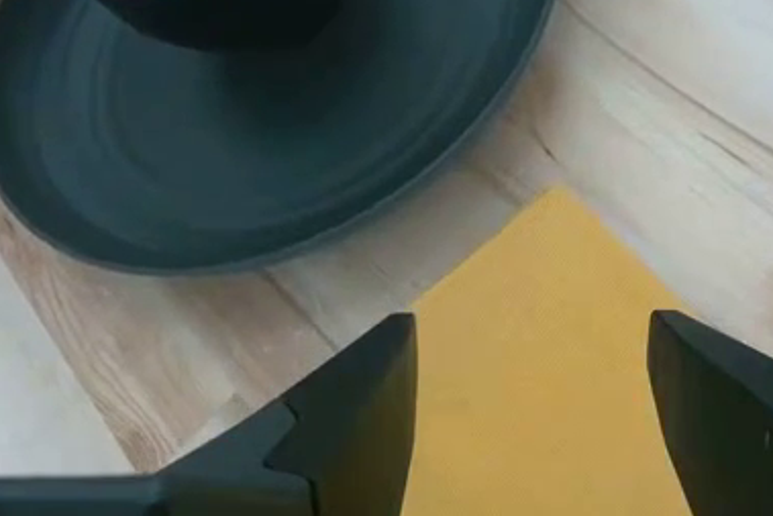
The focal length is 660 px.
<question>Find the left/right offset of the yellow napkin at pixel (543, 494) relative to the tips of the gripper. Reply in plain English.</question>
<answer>My estimate is 0.4 inches right.</answer>
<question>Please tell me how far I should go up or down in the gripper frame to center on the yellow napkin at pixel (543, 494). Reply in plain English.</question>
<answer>3.1 inches down in the tool frame.</answer>
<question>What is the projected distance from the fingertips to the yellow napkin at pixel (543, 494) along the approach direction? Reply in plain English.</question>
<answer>1.9 inches more.</answer>
